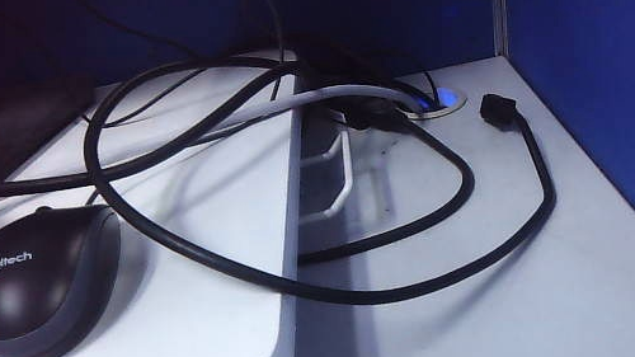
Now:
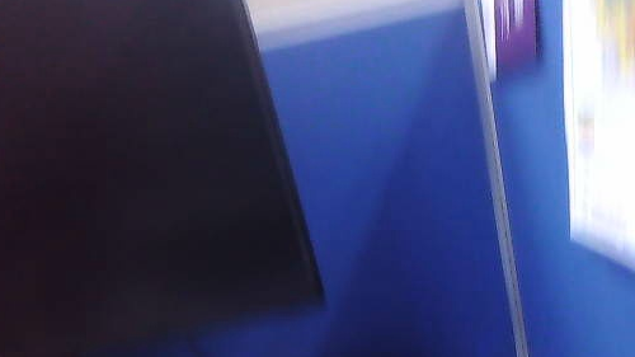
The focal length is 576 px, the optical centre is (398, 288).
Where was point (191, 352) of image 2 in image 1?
[69, 4]
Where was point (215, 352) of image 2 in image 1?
[101, 5]
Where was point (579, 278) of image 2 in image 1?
out of view
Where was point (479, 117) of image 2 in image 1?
out of view
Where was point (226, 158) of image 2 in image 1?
out of view
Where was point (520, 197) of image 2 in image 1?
out of view
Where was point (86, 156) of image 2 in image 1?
out of view
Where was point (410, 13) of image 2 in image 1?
out of view
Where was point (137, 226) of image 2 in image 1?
out of view
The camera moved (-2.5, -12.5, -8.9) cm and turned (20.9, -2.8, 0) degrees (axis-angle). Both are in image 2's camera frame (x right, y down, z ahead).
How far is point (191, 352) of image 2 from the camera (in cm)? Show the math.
Same point in image 1: (69, 4)
Lens distortion: small
Without the rotation = (69, 4) rotated by (-20.9, 2.8, 0) degrees = (135, 238)
Shift in y = 238 − 352 = -114 px
Pixels from centre = 238 − 288 = -50 px
Depth = (focal length × move down − pixels from centre × move ahead) ÷ shift = (576 × (-12.5) − (-50) × (-8.9)) ÷ (-114) = (-7200 − 445) ÷ (-114) = -7645 ÷ (-114) = 67.1 cm
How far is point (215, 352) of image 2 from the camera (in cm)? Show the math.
Same point in image 1: (101, 5)
Lens distortion: small
Without the rotation = (101, 5) rotated by (-20.9, 2.8, 0) degrees = (163, 238)
Shift in y = 238 − 352 = -114 px
Pixels from centre = 238 − 288 = -50 px
Depth = (focal length × move down − pixels from centre × move ahead) ÷ shift = (576 × (-12.5) − (-50) × (-8.9)) ÷ (-114) = (-7200 − 445) ÷ (-114) = -7645 ÷ (-114) = 67.1 cm
